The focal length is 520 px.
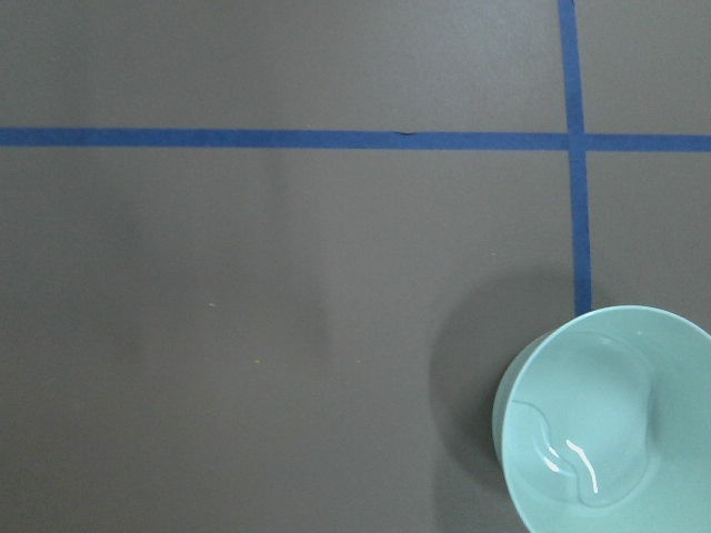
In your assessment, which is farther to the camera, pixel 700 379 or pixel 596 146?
pixel 596 146

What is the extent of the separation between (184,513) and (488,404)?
16.4 cm

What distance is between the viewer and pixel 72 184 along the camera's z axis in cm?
26.3

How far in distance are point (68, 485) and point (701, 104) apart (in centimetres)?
39.8

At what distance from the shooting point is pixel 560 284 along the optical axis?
0.281m

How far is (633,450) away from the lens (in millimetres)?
275

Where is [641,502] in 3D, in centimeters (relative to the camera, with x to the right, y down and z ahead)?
(14.8, 12.1, 26.5)

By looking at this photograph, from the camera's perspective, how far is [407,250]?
0.902 feet

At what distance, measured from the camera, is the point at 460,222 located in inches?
10.96

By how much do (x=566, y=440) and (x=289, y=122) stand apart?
8.79 inches

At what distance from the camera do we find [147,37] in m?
0.271

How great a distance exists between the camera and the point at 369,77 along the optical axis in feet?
0.917

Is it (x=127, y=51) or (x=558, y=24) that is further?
(x=558, y=24)

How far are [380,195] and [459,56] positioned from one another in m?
0.090

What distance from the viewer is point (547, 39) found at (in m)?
0.290

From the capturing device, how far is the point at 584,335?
27.2 cm

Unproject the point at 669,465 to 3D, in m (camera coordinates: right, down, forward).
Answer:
(0.164, 0.103, 0.268)

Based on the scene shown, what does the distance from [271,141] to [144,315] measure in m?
0.111

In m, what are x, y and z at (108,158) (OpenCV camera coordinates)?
(-0.127, -0.057, 0.265)

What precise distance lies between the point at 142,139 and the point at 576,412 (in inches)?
10.59
